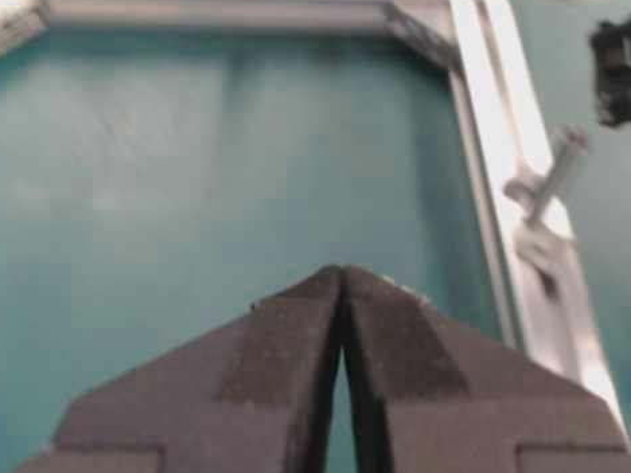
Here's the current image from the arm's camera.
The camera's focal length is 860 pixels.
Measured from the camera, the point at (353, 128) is 44.5 cm away.
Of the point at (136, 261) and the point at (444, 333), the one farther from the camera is the point at (136, 261).
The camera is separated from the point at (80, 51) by 45.8 cm.
